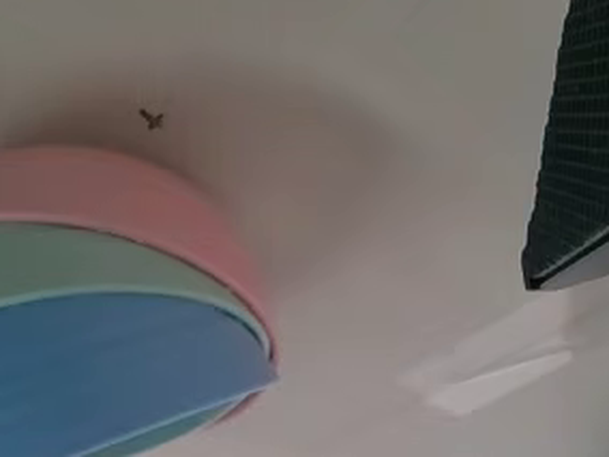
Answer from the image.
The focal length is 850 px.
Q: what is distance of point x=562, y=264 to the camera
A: That's 9.1 cm.
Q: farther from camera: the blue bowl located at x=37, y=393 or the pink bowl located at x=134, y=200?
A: The pink bowl is the more distant one.
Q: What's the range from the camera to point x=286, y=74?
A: Approximately 25.7 cm.
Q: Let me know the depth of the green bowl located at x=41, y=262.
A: The depth is 22.4 cm.
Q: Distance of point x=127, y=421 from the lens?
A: 21.3 cm, roughly.
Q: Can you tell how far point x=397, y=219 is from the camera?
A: 31.5 cm, roughly.
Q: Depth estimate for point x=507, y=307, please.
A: 36.9 cm from the camera.
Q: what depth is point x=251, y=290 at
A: 26.3 cm.
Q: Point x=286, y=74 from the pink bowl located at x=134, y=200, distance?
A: Looks like 5.8 cm.
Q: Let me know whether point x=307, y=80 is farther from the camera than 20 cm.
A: yes
